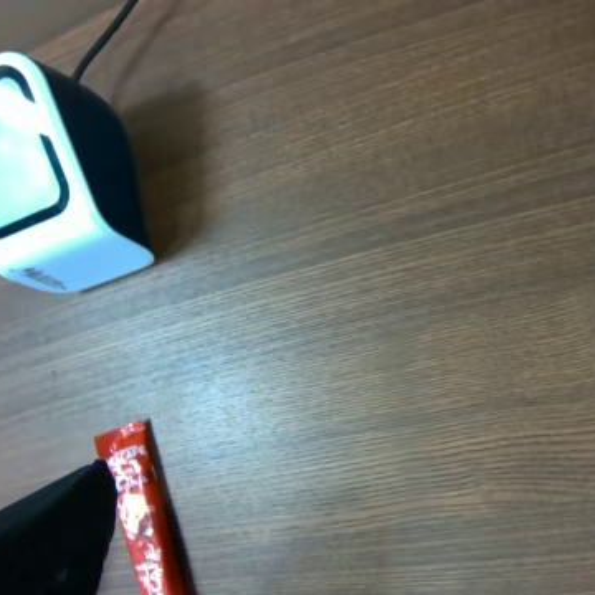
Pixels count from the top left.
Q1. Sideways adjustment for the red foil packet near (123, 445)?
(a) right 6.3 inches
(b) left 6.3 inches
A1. b

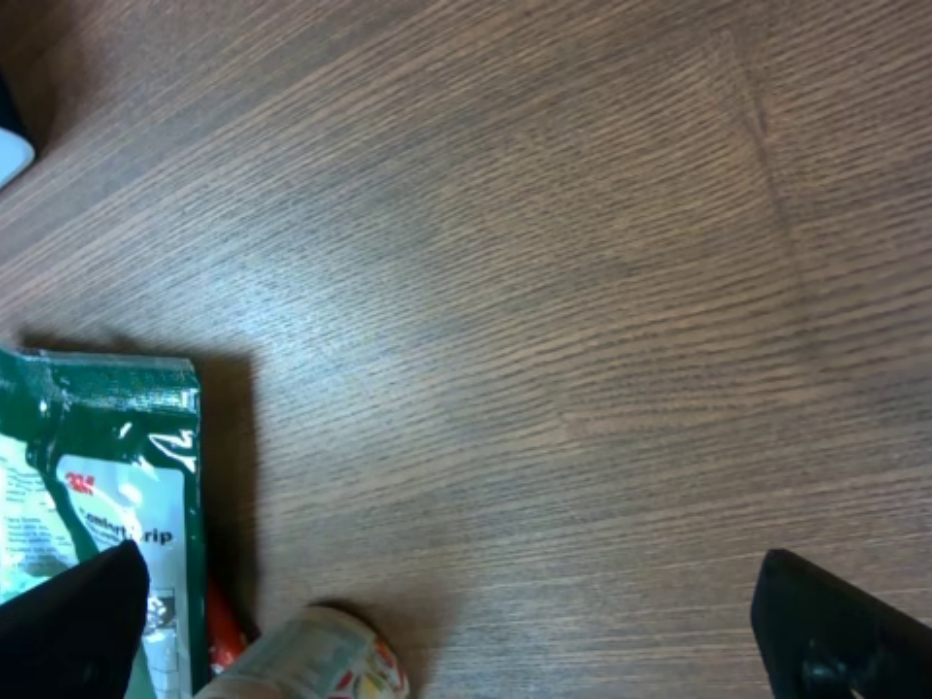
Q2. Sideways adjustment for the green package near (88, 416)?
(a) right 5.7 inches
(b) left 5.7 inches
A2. b

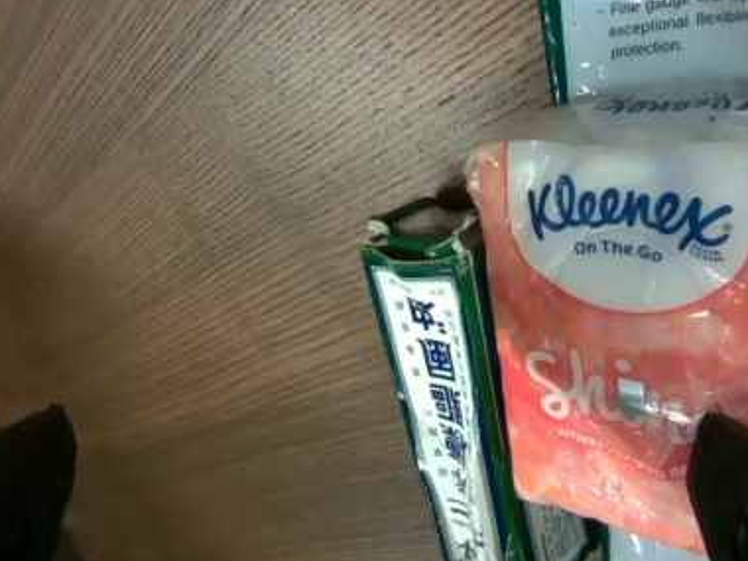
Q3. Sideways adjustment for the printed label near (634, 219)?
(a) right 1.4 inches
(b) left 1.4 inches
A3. a

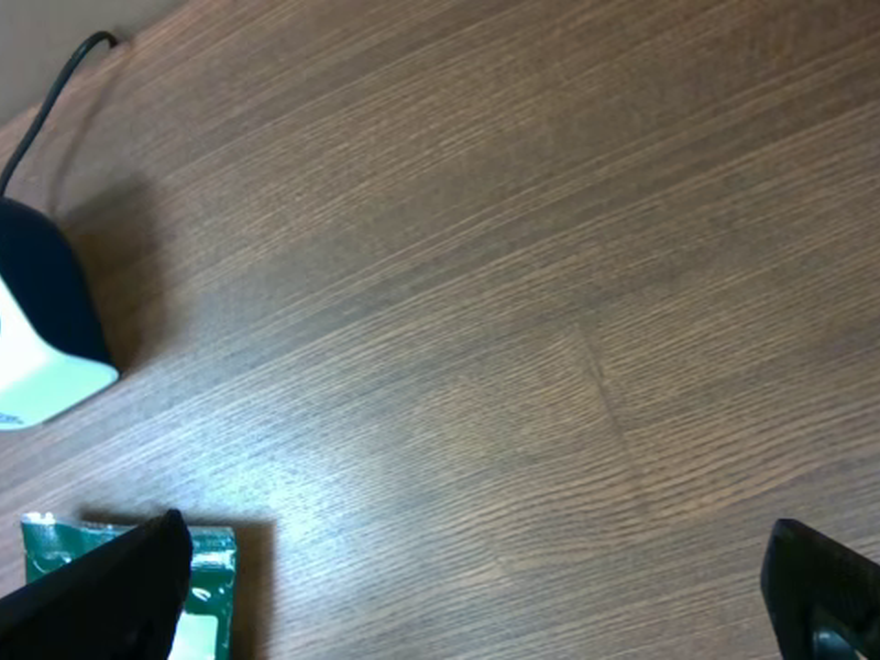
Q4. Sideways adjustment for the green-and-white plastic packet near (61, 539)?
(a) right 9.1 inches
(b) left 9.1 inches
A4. b

